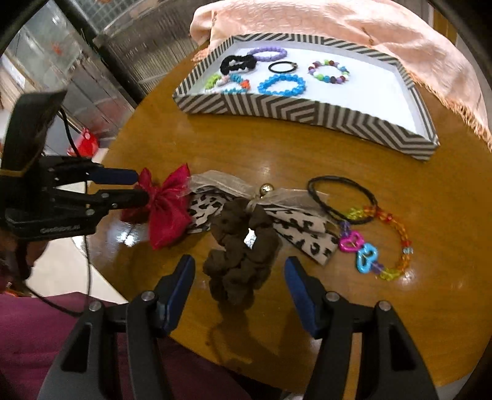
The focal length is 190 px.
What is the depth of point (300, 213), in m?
0.135
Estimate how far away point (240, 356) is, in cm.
12.3
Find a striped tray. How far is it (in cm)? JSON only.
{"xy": [354, 122], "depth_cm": 14.4}
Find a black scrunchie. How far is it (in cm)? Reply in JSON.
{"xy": [248, 61], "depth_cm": 22.8}
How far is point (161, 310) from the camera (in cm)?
6.8
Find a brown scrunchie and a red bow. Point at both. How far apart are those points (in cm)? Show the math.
Brown scrunchie: at (238, 270), depth ≈ 12.8 cm
Red bow: at (166, 209), depth ≈ 16.2 cm
Gap in the image plane ≈ 7.7 cm
Depth gap = 16.2 − 12.8 = 3.4 cm
Total distance = √(gap in the image plane² + depth gap²) = √(7.7² + 3.4²) = 8.4 cm
